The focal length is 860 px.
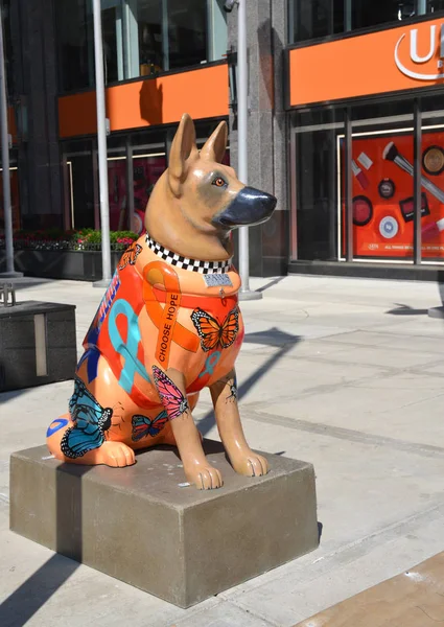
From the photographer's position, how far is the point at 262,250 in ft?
65.6

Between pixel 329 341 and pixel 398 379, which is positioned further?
pixel 329 341

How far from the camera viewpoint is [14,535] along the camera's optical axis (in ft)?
15.7

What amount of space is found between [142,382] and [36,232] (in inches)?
778

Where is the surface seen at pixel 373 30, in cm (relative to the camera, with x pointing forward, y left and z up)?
(1816, -318, 594)

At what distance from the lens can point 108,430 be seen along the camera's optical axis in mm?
4484

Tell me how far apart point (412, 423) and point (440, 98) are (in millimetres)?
12265

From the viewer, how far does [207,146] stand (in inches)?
169

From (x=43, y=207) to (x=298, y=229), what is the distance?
388 inches

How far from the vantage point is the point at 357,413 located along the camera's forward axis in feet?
24.0

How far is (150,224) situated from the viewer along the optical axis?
13.9 ft

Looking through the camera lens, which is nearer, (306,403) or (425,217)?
(306,403)

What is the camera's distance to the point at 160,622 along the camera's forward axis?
12.2 ft

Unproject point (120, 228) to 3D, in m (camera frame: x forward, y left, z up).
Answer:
(24.89, 2.92, 2.45)

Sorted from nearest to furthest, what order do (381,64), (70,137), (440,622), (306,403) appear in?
(440,622) → (306,403) → (381,64) → (70,137)

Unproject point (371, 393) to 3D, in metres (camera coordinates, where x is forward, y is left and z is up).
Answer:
(8.02, -1.39, -0.74)

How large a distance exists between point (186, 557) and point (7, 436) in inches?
130

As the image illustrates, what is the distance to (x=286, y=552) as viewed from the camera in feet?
14.2

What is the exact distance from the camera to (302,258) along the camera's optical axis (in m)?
20.6

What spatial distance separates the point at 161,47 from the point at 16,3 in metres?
6.66

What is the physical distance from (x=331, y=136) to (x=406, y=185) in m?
2.16

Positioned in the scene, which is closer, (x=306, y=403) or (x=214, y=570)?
(x=214, y=570)

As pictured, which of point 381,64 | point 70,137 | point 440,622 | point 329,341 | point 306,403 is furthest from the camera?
point 70,137
